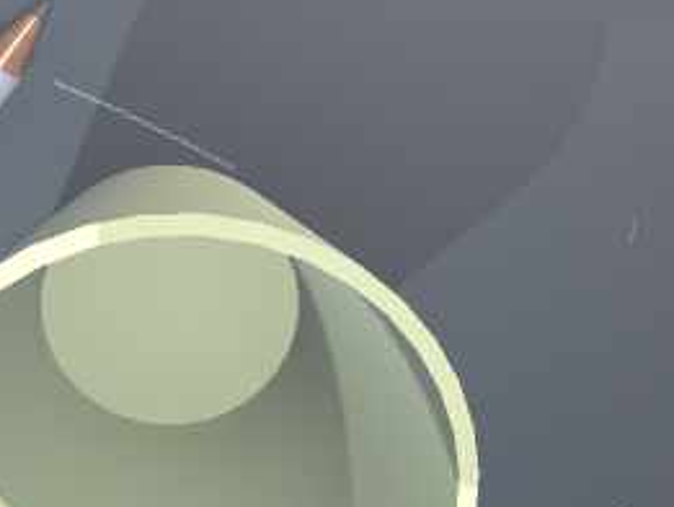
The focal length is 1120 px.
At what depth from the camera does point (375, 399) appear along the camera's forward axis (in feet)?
0.661

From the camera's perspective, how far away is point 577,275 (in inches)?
10.34

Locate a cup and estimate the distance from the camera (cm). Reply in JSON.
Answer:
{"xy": [169, 474], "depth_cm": 23.6}

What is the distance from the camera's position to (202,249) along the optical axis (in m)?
0.243

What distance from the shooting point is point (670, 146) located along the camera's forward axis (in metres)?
0.257

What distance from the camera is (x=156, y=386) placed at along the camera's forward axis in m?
0.250

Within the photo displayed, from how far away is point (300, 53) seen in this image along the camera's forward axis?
239mm
